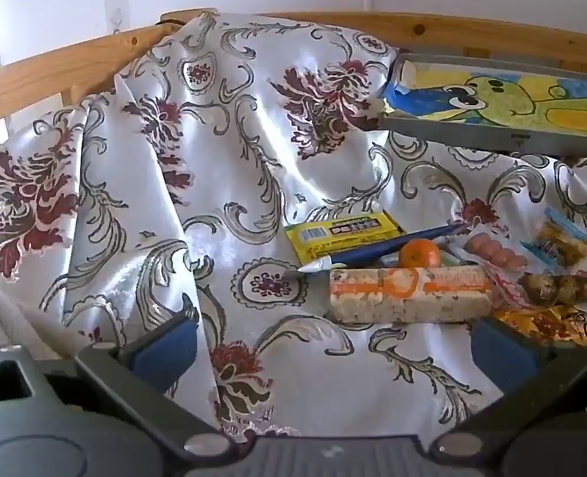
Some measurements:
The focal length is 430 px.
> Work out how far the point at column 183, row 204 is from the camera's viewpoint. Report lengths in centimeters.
Its depth is about 39.5 centimeters.
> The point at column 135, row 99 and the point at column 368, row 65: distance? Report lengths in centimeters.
Around 31.9 centimeters.
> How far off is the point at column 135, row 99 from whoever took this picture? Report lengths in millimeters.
I'd say 445 millimeters.
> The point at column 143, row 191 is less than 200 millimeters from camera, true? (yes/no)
No
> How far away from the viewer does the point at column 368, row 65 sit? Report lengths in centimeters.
I'd say 56.3 centimeters.
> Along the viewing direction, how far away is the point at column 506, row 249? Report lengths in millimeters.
Depth: 380 millimeters.
